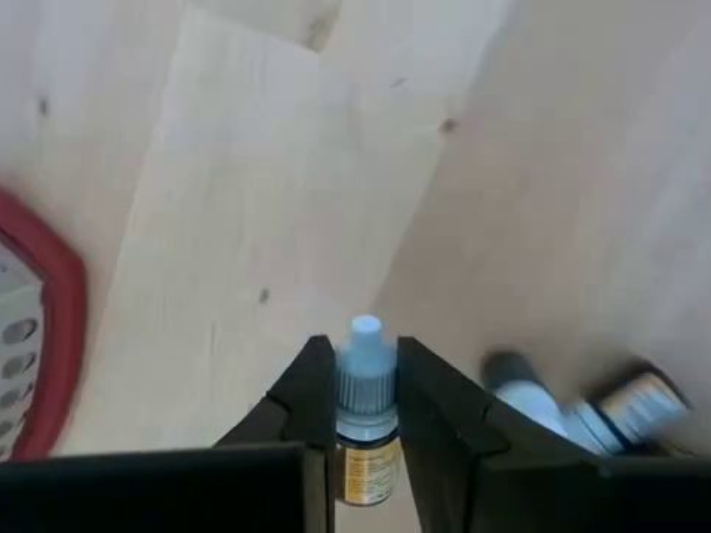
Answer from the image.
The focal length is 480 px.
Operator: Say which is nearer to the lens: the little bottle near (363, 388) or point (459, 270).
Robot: The little bottle near (363, 388)
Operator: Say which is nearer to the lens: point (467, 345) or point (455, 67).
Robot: Point (455, 67)
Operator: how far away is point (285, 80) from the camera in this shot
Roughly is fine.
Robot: ~14 cm
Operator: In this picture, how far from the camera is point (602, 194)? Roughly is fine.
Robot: ~15 cm
